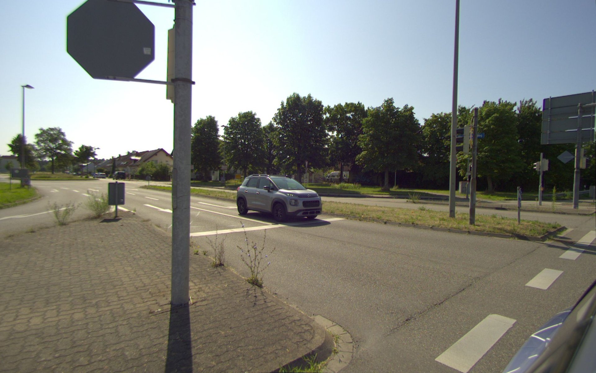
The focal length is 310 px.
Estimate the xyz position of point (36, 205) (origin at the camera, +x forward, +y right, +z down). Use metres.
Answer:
(15.18, -12.68, 1.08)

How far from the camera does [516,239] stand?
8352 mm

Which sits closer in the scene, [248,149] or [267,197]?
[267,197]

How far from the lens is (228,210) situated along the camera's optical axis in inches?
549

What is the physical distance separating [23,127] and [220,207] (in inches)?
920

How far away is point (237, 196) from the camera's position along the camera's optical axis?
13108 millimetres

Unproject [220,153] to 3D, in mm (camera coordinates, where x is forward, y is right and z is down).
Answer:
(46169, -10965, -4315)

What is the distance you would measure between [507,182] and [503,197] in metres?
21.6

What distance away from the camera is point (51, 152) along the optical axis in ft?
247

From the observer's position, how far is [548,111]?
19519mm

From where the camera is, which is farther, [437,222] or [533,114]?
[533,114]

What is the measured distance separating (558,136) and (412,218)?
51.7 ft

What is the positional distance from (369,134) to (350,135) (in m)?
26.8

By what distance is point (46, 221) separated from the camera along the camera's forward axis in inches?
395

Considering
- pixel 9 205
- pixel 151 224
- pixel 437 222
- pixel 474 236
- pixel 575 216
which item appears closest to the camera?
pixel 474 236

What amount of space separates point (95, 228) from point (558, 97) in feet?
82.5

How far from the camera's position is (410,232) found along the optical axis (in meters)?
8.59

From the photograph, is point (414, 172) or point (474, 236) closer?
point (474, 236)

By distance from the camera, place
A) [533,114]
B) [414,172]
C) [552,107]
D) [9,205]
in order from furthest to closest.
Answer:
1. [414,172]
2. [533,114]
3. [552,107]
4. [9,205]

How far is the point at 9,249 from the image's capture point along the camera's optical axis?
596cm

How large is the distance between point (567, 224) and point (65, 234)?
1565 cm

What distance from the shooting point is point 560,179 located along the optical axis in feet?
158

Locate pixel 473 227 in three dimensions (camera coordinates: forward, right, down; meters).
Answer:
(8.98, 5.25, 1.26)
